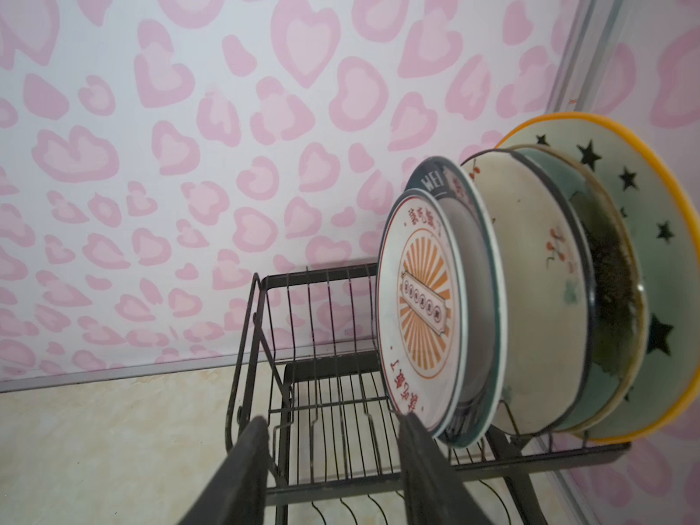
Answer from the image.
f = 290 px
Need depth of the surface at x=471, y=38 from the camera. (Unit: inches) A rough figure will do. I'd say 13 inches.
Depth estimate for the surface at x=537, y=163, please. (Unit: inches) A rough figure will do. About 7 inches from the camera.
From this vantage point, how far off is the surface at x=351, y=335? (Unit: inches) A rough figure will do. The surface at x=351, y=335 sits about 23 inches away.
